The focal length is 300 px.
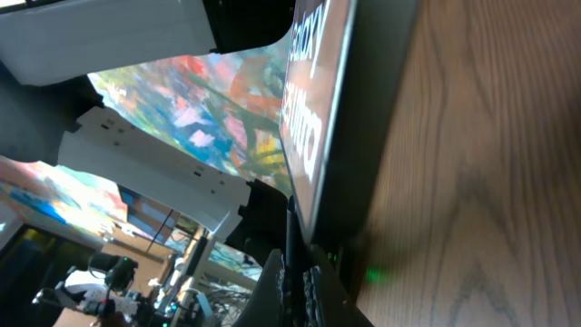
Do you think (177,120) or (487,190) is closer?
(487,190)

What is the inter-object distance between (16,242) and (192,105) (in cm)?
414.8

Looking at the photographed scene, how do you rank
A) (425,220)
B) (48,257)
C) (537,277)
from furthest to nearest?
(48,257) → (425,220) → (537,277)

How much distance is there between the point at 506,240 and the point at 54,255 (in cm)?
491.2

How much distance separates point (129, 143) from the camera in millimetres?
310

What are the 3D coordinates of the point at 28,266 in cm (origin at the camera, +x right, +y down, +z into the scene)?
(-323.6, 130.6, 364.5)

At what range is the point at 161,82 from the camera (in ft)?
3.63

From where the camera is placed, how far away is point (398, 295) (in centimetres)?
30.5

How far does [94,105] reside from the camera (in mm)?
313

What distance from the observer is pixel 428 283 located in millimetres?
280

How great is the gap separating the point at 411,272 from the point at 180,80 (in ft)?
3.33

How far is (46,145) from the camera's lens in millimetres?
272

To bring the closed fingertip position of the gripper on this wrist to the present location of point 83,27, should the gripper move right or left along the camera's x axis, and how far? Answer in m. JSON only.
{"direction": "left", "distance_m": 0.152}

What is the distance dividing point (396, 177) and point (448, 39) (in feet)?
0.76

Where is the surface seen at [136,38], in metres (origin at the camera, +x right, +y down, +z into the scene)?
(-0.114, -0.093, 0.220)

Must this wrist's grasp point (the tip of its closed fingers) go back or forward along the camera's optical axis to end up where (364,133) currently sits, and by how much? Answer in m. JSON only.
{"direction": "back", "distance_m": 0.044}

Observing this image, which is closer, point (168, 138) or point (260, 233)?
point (260, 233)

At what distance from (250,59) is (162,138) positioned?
2.301 ft

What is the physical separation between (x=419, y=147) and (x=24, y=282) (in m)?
4.90

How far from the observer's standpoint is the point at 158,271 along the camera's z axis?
3089 mm

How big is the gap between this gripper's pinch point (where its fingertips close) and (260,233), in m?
0.26

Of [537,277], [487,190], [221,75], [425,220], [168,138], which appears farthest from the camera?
[168,138]

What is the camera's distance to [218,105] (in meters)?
1.12

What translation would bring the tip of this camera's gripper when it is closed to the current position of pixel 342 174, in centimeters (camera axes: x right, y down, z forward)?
(1.0, -3.3, -4.1)

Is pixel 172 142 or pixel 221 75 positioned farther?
pixel 172 142

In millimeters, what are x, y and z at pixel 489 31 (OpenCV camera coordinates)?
(257, -166, 371)

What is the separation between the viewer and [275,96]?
101.1 centimetres
